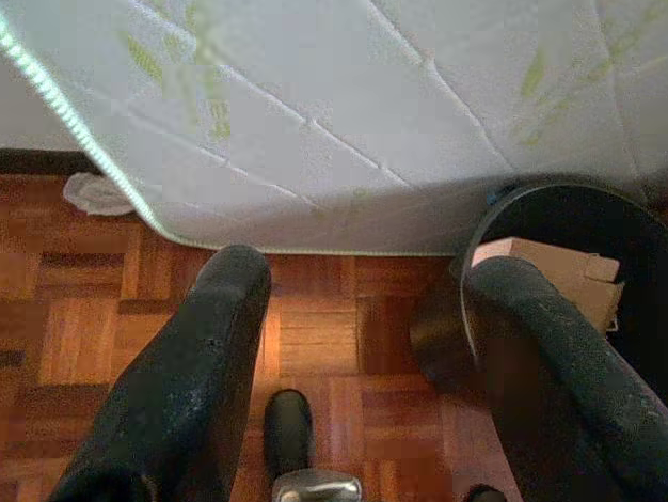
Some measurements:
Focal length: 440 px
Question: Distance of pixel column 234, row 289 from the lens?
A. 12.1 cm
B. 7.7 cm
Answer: B

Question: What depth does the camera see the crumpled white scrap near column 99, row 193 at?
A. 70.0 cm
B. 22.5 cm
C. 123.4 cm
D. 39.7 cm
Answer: A

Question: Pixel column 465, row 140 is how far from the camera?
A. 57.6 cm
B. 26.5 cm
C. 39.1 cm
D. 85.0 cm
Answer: C

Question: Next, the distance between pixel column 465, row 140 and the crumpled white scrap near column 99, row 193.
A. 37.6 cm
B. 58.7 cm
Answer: B

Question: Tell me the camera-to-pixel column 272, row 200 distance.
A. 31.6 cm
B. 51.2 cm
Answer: B

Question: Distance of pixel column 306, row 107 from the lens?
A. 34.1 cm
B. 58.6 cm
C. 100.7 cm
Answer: A

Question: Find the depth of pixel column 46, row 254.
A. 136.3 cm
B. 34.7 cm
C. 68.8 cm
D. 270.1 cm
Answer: C

